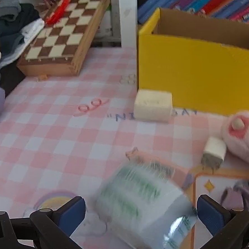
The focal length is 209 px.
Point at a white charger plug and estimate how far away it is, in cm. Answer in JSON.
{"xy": [214, 151], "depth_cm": 23.4}
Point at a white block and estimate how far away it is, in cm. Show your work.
Pixel: (154, 105)
Edges: (133, 104), (172, 107)
Apparent span = sqrt((172 - 133)^2 + (107 - 104)^2) = 39 px
True span ≈ 5.5 cm
Distance = focal length * true span / apparent span = 209 * 5.5 / 39 = 29.5 cm
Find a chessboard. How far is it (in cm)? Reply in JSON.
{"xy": [66, 37], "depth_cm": 37.2}
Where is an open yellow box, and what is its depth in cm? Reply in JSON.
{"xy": [211, 82], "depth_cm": 27.8}
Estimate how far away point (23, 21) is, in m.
0.409
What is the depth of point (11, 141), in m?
0.277
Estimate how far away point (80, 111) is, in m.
0.320
